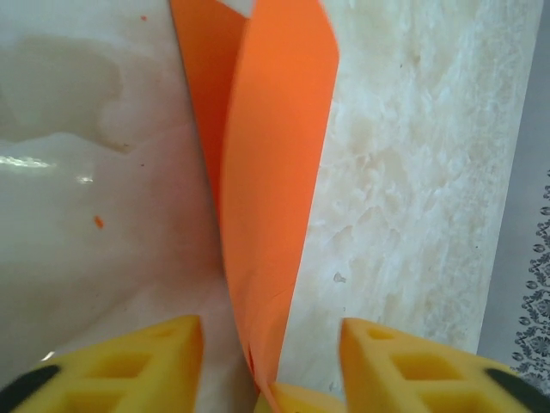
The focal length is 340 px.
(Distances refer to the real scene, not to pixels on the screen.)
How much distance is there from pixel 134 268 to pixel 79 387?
5.0 cm

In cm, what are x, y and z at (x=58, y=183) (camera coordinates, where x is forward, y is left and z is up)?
(8.8, 5.5, 0.7)

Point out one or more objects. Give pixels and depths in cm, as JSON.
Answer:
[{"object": "orange paper", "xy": [275, 172], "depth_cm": 13.5}]

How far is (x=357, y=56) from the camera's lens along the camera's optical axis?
175 millimetres

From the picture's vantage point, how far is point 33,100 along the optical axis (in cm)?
8.1

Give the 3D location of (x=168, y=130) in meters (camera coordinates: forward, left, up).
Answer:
(0.107, 0.032, 0.025)

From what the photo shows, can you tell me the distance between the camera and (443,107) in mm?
271

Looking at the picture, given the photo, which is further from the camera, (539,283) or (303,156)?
(539,283)

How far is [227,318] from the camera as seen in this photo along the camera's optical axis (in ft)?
0.454

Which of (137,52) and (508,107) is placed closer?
(137,52)

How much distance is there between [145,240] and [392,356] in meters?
0.078

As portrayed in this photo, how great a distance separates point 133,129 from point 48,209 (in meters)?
0.032

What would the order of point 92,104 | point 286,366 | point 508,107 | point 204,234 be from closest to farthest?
point 92,104 → point 204,234 → point 286,366 → point 508,107

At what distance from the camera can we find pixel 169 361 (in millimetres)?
68

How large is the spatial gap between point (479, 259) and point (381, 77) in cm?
35.2

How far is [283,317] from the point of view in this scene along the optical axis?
0.152 metres

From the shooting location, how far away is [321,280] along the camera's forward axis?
0.183m

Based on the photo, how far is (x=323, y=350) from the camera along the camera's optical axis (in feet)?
0.640
